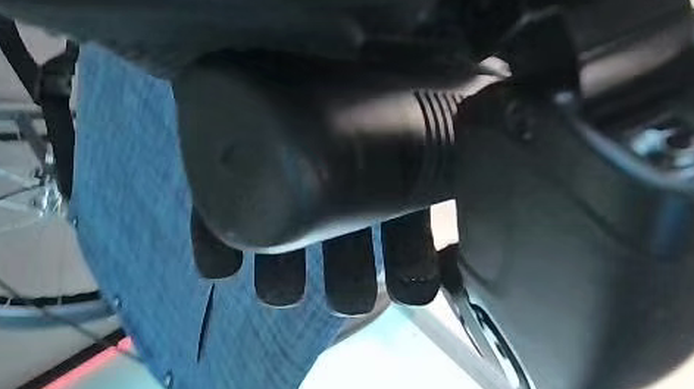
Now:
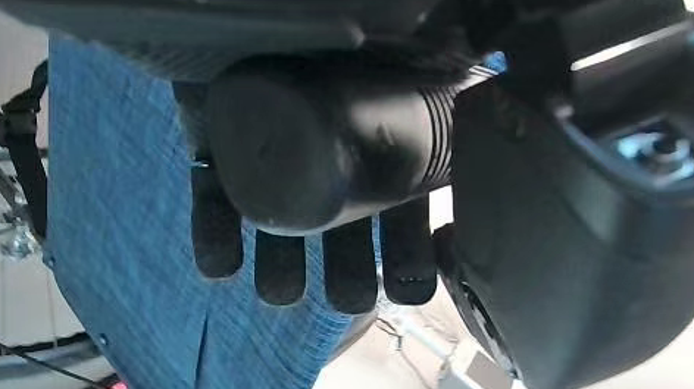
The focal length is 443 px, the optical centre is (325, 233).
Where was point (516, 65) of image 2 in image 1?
on the gripper
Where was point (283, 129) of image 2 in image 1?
on the gripper
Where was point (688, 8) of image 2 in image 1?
on the gripper
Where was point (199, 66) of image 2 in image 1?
on the gripper
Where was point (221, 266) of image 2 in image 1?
on the gripper
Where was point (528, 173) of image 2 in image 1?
on the gripper
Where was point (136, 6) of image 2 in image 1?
on the gripper
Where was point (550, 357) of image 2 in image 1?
on the gripper
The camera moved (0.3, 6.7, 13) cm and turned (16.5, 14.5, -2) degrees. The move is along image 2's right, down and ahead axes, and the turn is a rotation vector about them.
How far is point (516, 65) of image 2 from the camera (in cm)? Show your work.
Match in image 1: it moves with the camera, so can't triangulate
Depth ≈ 6.1 cm
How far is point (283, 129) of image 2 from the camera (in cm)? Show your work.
Match in image 1: it moves with the camera, so can't triangulate
Depth ≈ 7.5 cm
